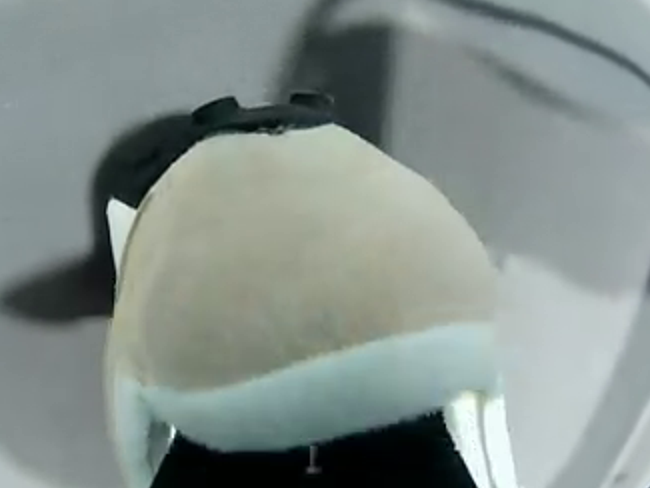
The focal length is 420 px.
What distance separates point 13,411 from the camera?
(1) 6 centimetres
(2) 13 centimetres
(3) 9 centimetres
(2)
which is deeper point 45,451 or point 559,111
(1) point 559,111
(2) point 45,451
(1)
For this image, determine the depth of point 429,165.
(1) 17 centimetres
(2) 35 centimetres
(1)
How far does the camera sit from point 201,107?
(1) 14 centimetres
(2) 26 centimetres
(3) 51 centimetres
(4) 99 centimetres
(1)
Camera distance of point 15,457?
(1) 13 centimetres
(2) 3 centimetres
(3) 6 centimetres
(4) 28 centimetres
(1)
